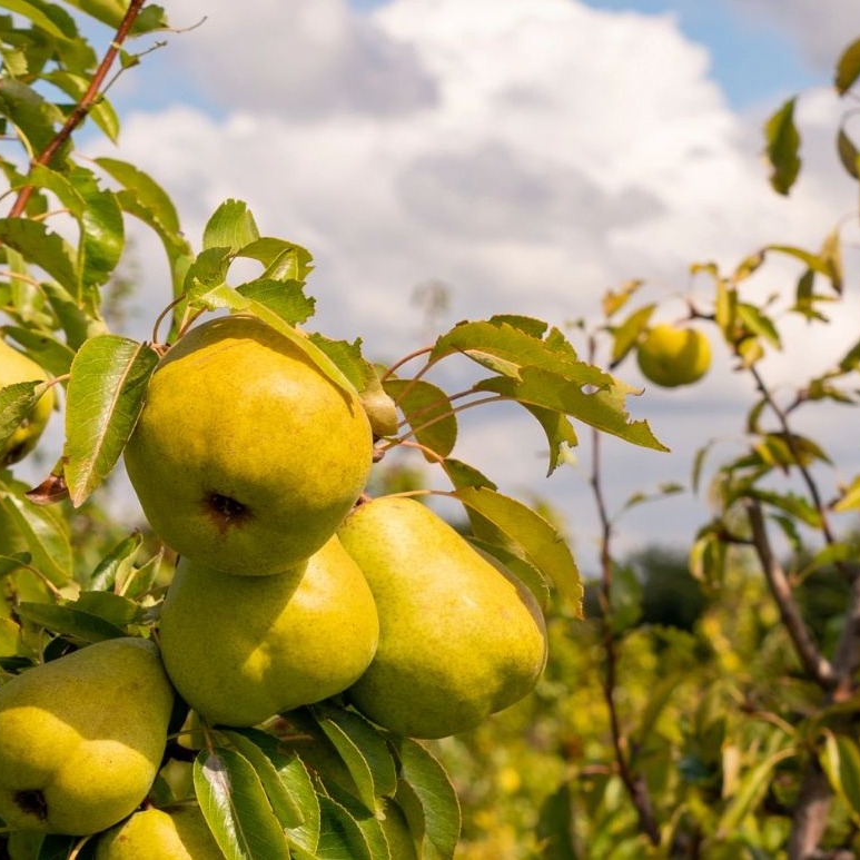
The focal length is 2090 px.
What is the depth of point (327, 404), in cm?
62.3
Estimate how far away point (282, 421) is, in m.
0.613
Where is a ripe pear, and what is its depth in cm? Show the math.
Position in the image: (246, 448)
Edges: (213, 319), (277, 570)
Size in pixels = √((277 - 213)² + (570 - 319)²) = 259 px
Real size ≈ 7.6 cm
Depth = focal length × real size / size in pixels = 2090 × 7.6 / 259 = 61.3 cm
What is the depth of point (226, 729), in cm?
66.9
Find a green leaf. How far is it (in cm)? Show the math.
Position in the image: (577, 404)
Edges: (480, 381), (665, 447)
Size in pixels = √((665 - 480)² + (447 - 381)²) = 196 px
Real size ≈ 6.4 cm
Depth = focal length × real size / size in pixels = 2090 × 6.4 / 196 = 68.2 cm
